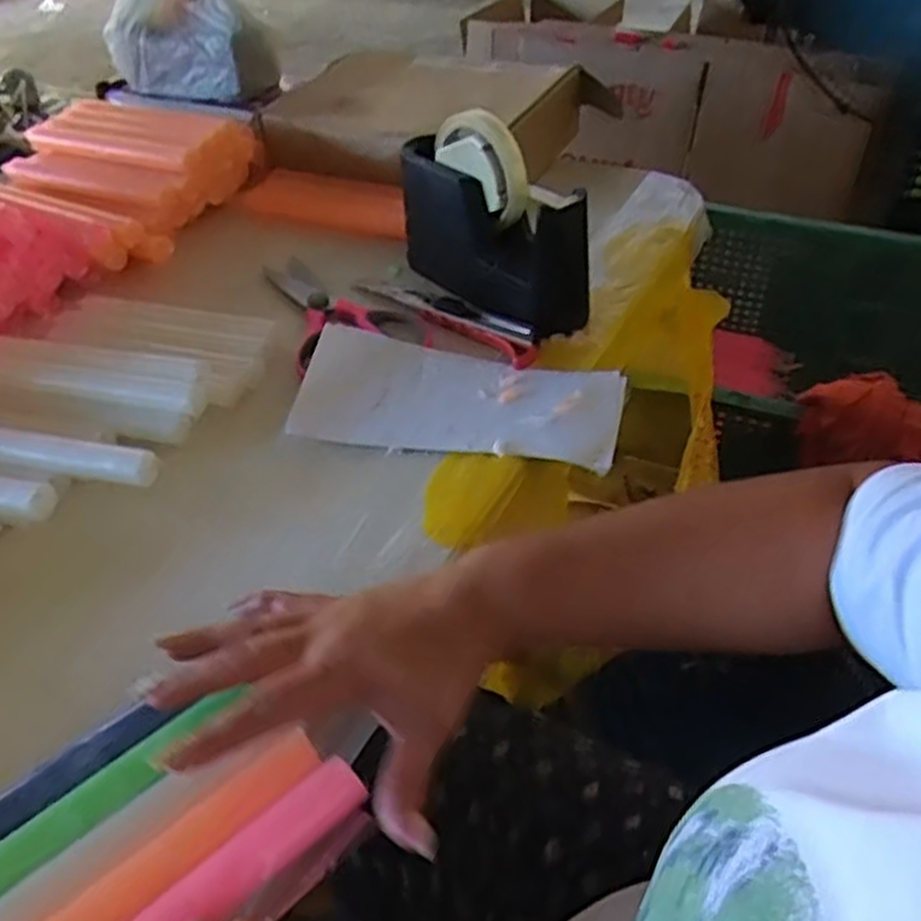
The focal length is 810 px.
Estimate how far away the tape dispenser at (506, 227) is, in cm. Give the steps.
Edge pixels: (491, 112), (491, 322)
Real span ≈ 16.1 cm
Span in the image = 322 - 112 = 210 px
Depth = focal length · real span / span in the image = 810 · 16.1 / 210 = 62.1 cm
